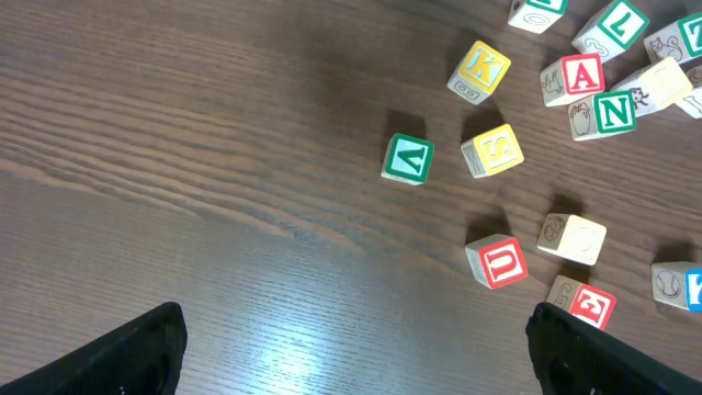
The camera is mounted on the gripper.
Prompt: How far from the camera would you say the spot at pixel (307, 155) is (m)? Round it. Return JSON.
Response: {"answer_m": 0.29}

Prompt: Checking: how far is the spot at pixel (347, 367) from my camera right now (m)? Round it. Return JSON.
Response: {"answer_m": 0.28}

Prompt: Work out how far the spot at pixel (271, 326) is from the camera's viewpoint. Answer in m. Round it. Return JSON.
Response: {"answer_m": 0.28}

Prompt: please estimate depth for the spot at pixel (247, 81)
Answer in m. Round it. Return JSON.
Response: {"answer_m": 0.29}

Prompt: Compute the depth of the spot at pixel (632, 106) in camera coordinates. Answer in m. Round it. Return JSON.
Response: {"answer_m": 0.26}

Prompt: I'd like the distance from the camera to the spot at pixel (102, 151). Answer in m. Round it. Return JSON.
Response: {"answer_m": 0.28}

Prompt: Tell me the distance from the viewpoint to the spot at pixel (76, 301). Answer in m. Round it. Return JSON.
Response: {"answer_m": 0.28}

